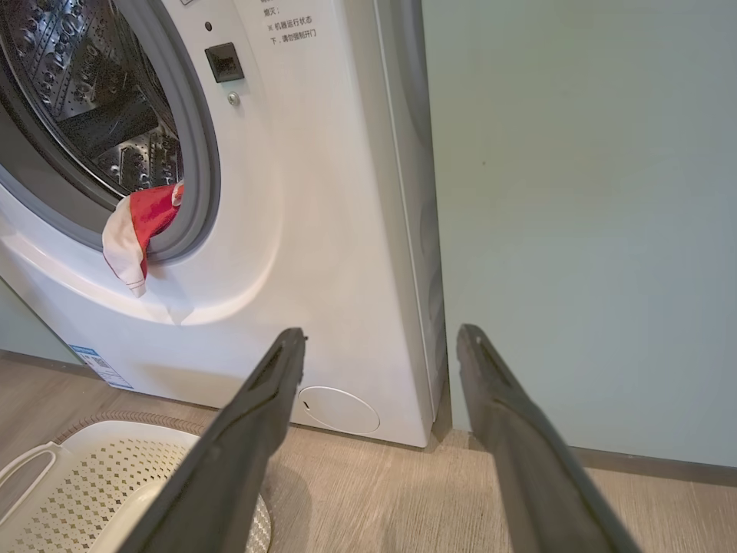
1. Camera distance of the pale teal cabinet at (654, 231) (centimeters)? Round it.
23 cm or so.
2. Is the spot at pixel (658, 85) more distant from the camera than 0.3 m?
No.
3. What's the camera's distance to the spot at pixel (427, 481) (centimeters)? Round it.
The spot at pixel (427, 481) sits about 49 cm away.
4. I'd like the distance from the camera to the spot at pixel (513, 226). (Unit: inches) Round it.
Roughly 10 in from the viewpoint.
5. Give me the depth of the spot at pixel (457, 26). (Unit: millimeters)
192 mm or so.
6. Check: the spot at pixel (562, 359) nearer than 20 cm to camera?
No.
